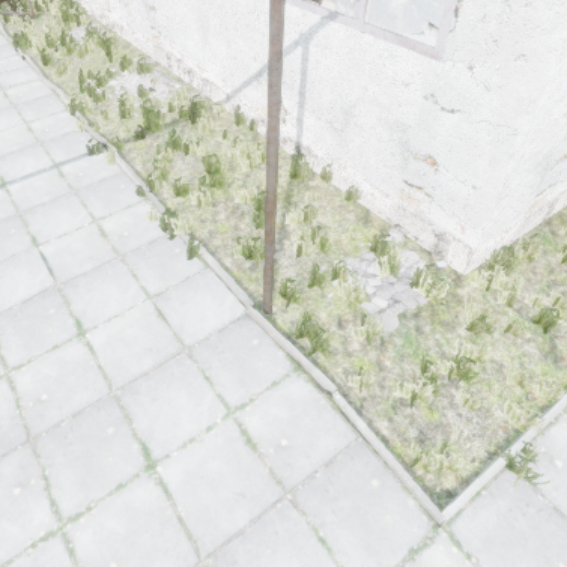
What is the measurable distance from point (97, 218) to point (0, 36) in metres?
9.74

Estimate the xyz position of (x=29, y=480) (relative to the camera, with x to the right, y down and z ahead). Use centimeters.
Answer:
(-267, 203, 503)

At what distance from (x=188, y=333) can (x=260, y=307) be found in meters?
1.04

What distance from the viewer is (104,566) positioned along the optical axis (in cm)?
465

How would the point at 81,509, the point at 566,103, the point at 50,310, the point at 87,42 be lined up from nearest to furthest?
the point at 81,509 → the point at 566,103 → the point at 50,310 → the point at 87,42

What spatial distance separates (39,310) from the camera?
6.38m

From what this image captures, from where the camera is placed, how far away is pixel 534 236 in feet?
23.8

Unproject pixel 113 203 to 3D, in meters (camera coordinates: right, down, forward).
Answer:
(-2.95, -1.38, 7.89)

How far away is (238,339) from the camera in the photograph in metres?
6.31

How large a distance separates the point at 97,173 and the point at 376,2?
5506mm

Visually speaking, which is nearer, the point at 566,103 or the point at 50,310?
the point at 566,103

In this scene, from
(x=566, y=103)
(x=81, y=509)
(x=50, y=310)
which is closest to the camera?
(x=81, y=509)

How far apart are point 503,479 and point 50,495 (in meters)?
4.54

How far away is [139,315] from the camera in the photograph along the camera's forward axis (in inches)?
252

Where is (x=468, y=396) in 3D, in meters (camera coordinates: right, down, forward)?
(1.96, 1.17, 5.88)

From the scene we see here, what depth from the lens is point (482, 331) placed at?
6.44m

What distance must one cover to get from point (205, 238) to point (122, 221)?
1460mm

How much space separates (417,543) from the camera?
5045mm

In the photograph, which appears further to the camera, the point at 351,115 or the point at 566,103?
the point at 351,115

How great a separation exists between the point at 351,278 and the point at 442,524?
2998 mm

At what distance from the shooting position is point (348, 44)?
663 cm

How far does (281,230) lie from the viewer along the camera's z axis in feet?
25.1
